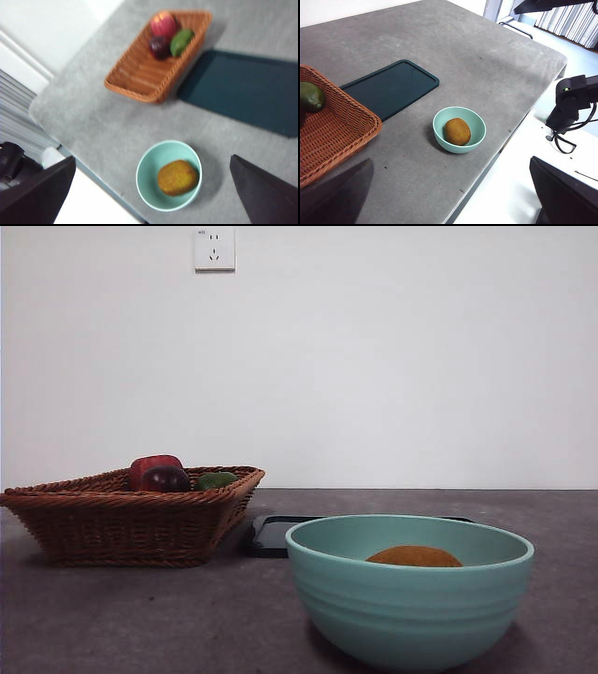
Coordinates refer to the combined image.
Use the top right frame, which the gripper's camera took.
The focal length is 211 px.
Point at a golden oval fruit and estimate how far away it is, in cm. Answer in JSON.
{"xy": [457, 131], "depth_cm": 46.8}
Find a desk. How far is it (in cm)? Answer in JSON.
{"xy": [486, 61], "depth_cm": 79.3}
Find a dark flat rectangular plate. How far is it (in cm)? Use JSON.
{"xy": [388, 86], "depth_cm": 59.6}
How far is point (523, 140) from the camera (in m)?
0.54
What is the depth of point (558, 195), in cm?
9.4
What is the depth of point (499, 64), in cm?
79.3
